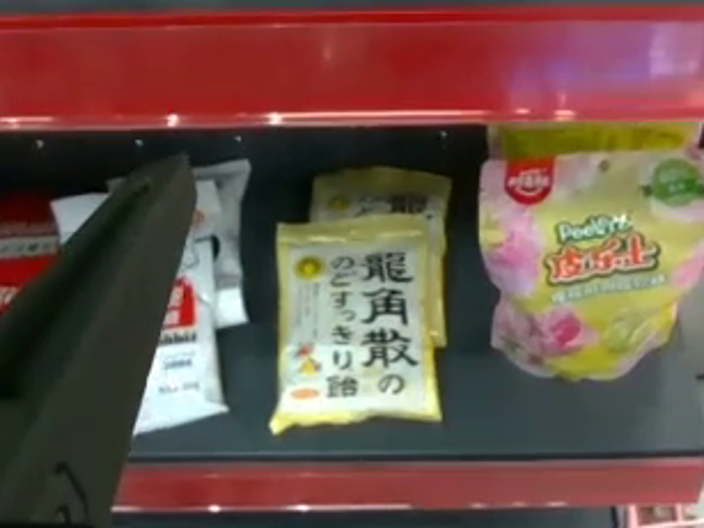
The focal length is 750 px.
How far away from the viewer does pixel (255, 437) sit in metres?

0.60 m

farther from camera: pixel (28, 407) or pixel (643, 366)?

Pixel (643, 366)

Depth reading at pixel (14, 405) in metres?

0.08 m

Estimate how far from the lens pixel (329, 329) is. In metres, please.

0.63 m

